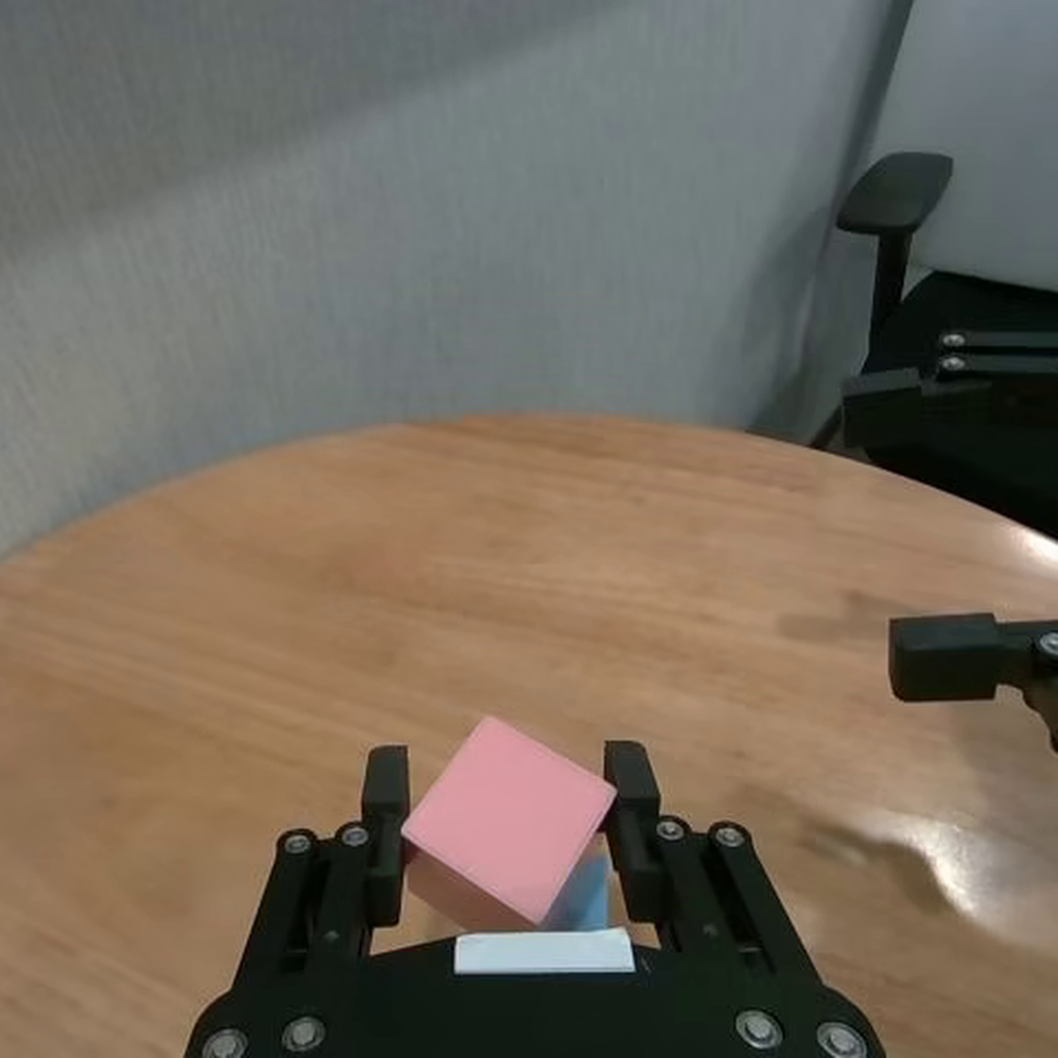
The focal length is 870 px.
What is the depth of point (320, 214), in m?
0.477
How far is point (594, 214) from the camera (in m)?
0.701
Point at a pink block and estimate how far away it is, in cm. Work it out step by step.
Pixel: (510, 816)
Endpoints: (448, 915), (549, 749)
Apparent span = √((549 - 448)² + (915 - 749)²) = 194 px
True span ≈ 3.6 cm
Distance from the camera = focal length · true span / apparent span = 870 · 3.6 / 194 = 16.1 cm
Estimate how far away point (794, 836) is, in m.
0.260
